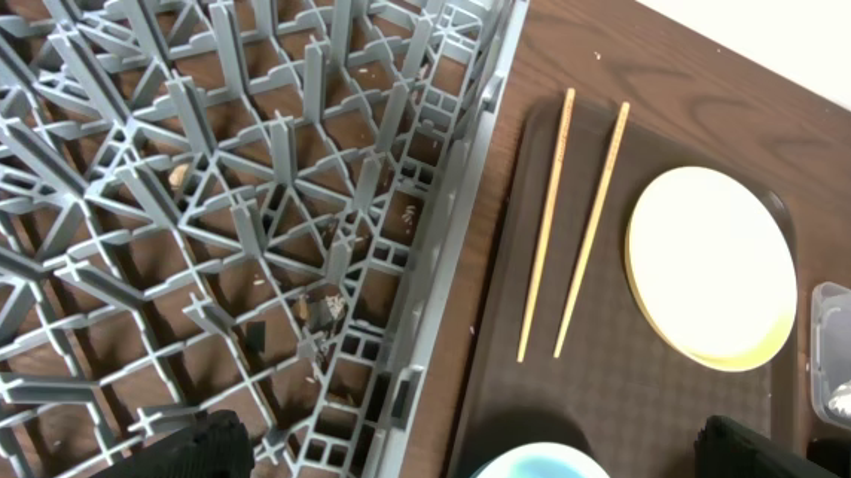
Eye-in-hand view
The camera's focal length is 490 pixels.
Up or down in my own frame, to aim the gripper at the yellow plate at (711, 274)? down
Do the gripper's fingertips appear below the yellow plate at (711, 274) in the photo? yes
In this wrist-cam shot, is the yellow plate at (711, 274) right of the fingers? yes
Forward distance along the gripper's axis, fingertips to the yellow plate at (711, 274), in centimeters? 32.3 cm
